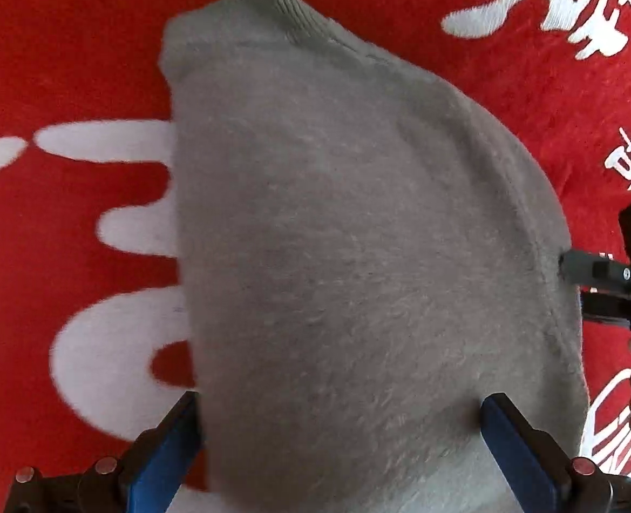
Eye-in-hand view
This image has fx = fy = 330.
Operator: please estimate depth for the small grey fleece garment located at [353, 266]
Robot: Close to 11.7 centimetres.
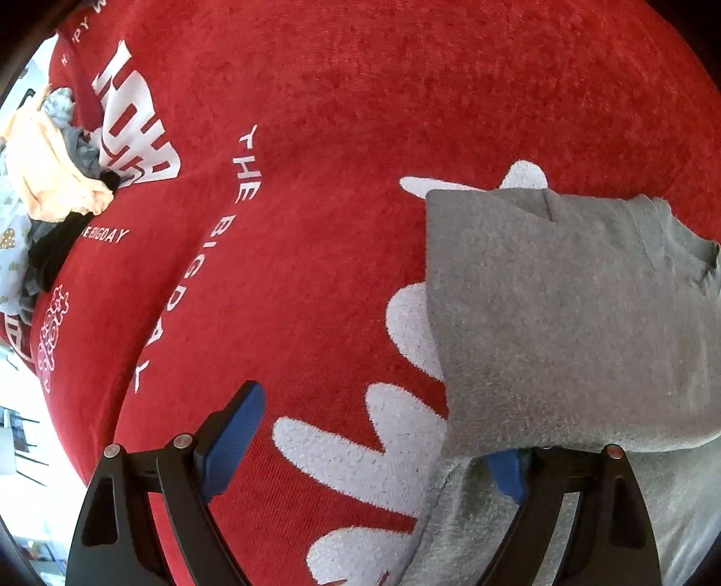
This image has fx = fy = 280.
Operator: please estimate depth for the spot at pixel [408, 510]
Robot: Close to 9.8 centimetres.
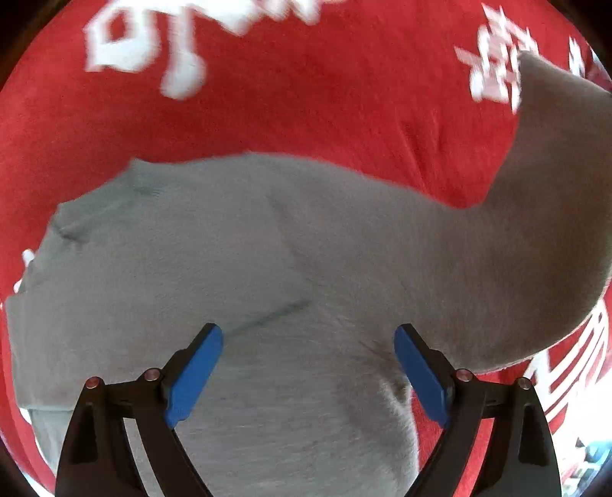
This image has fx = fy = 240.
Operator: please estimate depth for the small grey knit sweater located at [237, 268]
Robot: Close to 14.0 centimetres.
